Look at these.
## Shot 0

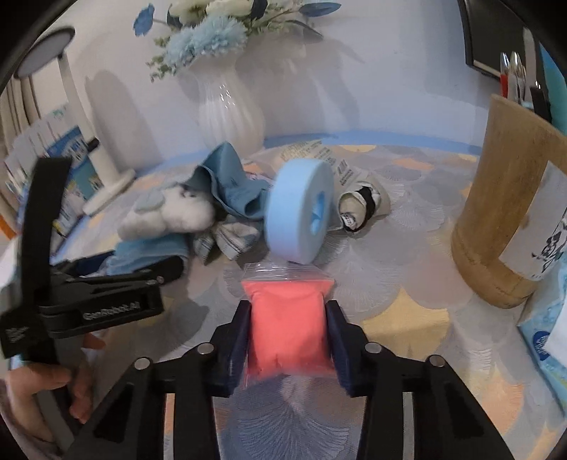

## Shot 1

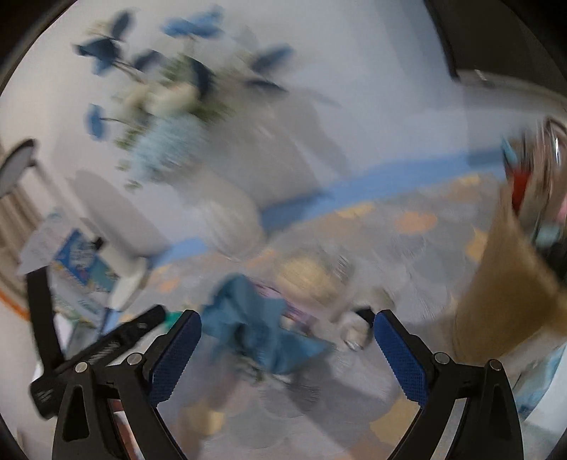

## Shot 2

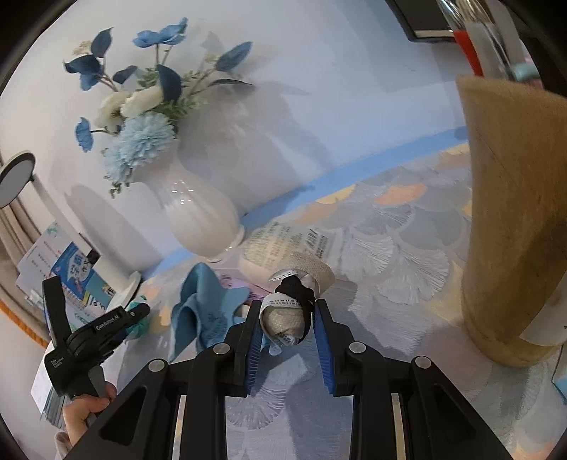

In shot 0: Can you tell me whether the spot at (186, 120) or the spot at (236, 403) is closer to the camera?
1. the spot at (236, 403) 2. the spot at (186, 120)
1.
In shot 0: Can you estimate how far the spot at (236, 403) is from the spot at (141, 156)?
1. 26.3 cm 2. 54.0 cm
2.
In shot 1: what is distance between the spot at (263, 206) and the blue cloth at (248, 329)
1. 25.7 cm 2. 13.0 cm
1.
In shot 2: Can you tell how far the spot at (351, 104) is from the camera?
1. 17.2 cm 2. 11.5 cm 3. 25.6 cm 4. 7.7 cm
3.
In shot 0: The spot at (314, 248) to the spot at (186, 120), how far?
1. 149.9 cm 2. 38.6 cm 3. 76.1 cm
2.
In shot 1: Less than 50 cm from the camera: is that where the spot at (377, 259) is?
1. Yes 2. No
1.
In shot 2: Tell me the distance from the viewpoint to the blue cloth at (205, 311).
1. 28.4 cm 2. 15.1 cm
2.
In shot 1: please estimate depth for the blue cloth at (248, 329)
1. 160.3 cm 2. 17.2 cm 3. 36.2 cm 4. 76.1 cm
2.
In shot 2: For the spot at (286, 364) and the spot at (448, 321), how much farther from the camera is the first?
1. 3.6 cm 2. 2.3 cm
1.
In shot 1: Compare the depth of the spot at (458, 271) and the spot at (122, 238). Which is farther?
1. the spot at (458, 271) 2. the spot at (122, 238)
2.
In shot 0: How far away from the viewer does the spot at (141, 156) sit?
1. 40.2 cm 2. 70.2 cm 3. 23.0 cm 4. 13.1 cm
1.
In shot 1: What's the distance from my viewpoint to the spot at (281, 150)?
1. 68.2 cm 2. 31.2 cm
2.
